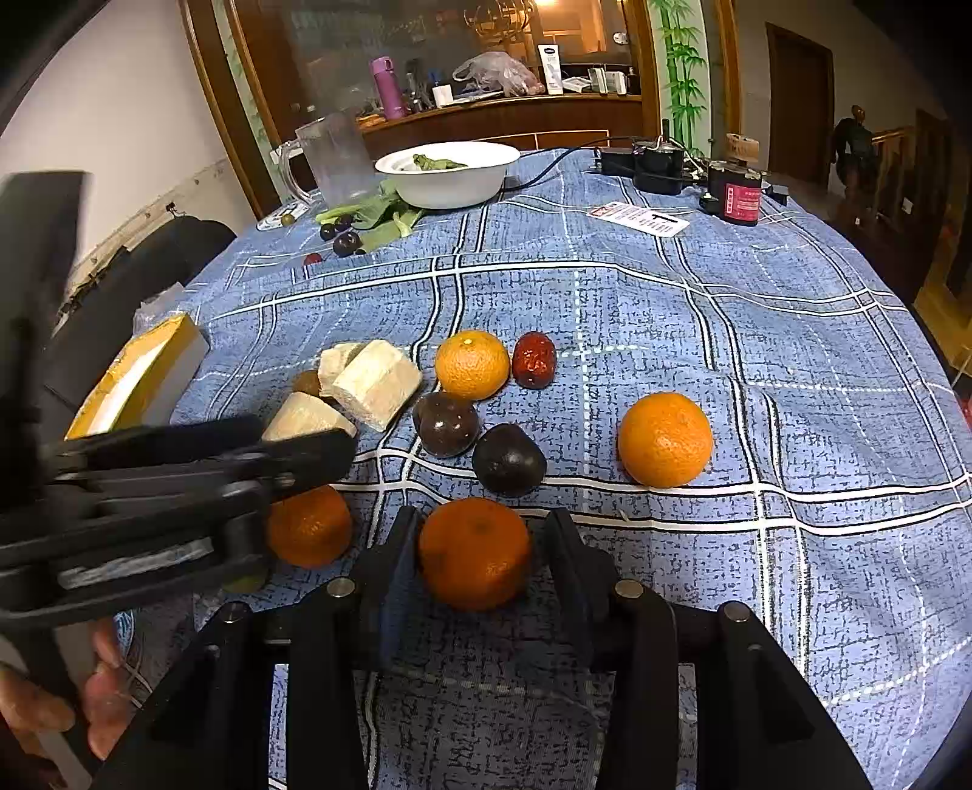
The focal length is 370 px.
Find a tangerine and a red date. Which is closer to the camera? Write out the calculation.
Tangerine: at (474, 553), depth ~ 9.9 cm
Red date: at (533, 360), depth ~ 16.1 cm
Compare the depths: 9.9 < 16.1
Closer to the camera: tangerine
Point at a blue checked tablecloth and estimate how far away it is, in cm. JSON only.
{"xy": [760, 341], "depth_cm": 15.8}
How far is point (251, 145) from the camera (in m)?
1.006
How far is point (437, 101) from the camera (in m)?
0.826
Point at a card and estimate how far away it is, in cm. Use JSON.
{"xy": [638, 217], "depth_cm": 27.6}
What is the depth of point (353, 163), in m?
0.378
